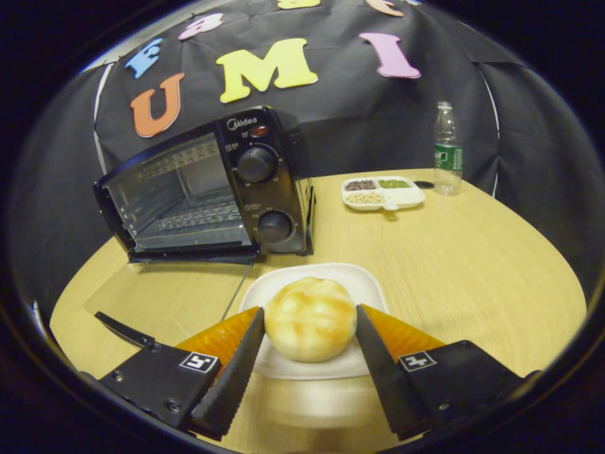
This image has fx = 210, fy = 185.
What is the distance between the camera and the surface at (188, 311)? Answer: The surface at (188, 311) sits about 20.0 centimeters away.
Estimate the camera's range to the surface at (458, 185). Answer: I'd estimate 30.7 centimeters.
From the camera, how far is the bun located at (309, 318)? Answer: Its depth is about 11.6 centimeters.
What distance separates the surface at (230, 267) from the bun located at (309, 318)? Answer: My estimate is 18.4 centimeters.
the depth at the surface at (156, 307)? Answer: Approximately 20.9 centimeters.
What is the depth value of the surface at (466, 194)? Answer: Its depth is about 31.6 centimeters.
What distance is the surface at (253, 328) from the camera at? Answer: The depth is 11.1 centimeters.
In this picture, how far from the camera is the surface at (230, 267)? Answer: The surface at (230, 267) sits about 26.8 centimeters away.
